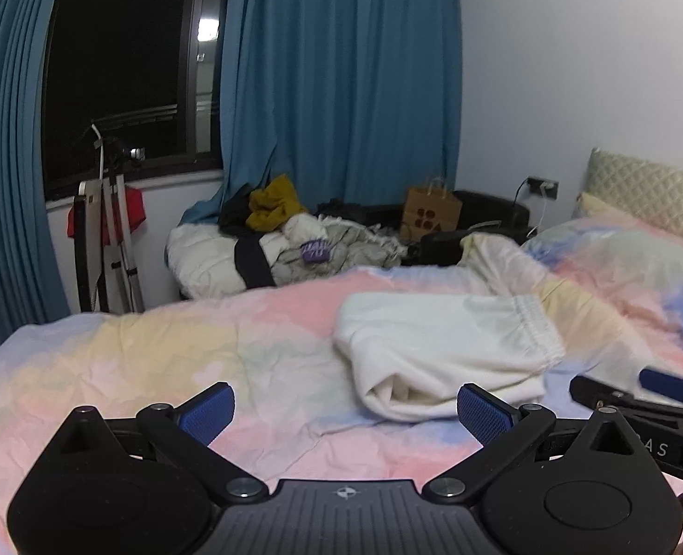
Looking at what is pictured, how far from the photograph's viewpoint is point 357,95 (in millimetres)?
1748

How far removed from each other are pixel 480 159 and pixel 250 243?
1469 millimetres

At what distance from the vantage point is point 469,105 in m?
1.910

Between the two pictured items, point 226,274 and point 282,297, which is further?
point 226,274

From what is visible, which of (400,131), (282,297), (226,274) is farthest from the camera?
(400,131)

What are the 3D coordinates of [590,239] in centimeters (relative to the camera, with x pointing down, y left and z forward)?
(-12.3, -71.3, 80.5)

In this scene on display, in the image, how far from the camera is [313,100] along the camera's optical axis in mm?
1718

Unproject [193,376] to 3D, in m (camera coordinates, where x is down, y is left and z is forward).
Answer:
(0.158, 0.242, 0.511)

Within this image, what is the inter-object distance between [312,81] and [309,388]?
5.599ft

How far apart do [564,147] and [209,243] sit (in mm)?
1733

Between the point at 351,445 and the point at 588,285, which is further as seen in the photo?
the point at 588,285

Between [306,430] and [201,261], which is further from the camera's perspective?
[201,261]

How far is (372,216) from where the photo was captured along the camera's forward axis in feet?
6.418

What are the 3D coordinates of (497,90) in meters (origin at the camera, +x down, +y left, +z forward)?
(-1.125, -0.908, 1.688)

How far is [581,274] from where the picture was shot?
0.802 m

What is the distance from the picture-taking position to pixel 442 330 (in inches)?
22.00

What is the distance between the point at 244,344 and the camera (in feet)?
1.961

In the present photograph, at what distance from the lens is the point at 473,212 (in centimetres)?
181.2

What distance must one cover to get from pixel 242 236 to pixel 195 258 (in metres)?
0.233

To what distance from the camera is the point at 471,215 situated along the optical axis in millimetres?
1819

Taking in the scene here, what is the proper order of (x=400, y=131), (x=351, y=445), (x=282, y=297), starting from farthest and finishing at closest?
(x=400, y=131) > (x=282, y=297) > (x=351, y=445)

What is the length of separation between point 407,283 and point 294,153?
122.5 centimetres

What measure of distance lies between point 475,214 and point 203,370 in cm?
168.3
